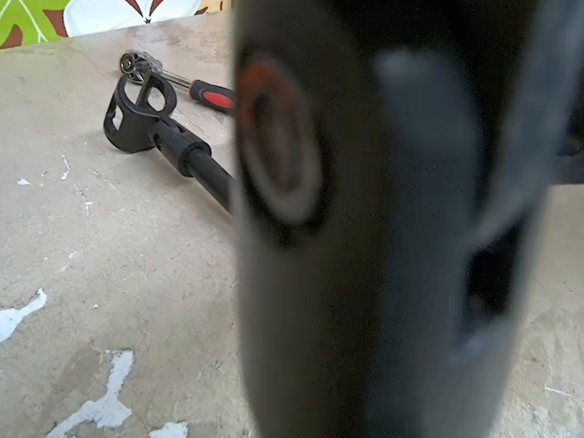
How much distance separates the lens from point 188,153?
0.280 meters

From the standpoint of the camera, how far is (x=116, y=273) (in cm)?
24.2

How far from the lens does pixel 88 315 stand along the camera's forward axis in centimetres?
22.1

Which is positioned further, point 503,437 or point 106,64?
point 106,64

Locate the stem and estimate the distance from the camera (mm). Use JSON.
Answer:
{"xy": [211, 175], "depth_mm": 270}

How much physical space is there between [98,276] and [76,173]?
0.099 m

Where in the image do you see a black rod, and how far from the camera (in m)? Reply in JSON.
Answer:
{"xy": [174, 138], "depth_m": 0.286}

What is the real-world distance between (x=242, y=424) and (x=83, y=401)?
6.3 cm

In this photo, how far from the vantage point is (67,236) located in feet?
0.860

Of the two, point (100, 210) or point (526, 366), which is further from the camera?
point (100, 210)

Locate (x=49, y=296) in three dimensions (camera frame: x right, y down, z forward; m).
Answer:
(-0.113, 0.033, 0.229)

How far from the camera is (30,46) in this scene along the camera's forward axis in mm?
488

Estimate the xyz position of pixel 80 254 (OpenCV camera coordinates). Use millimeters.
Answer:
(-110, 16, 252)

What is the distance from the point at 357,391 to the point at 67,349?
0.193 m

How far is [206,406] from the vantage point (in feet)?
0.617

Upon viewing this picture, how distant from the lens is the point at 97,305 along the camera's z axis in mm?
226

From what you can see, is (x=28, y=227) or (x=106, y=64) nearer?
(x=28, y=227)

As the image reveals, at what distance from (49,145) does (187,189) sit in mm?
113

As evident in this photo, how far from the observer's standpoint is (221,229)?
273mm
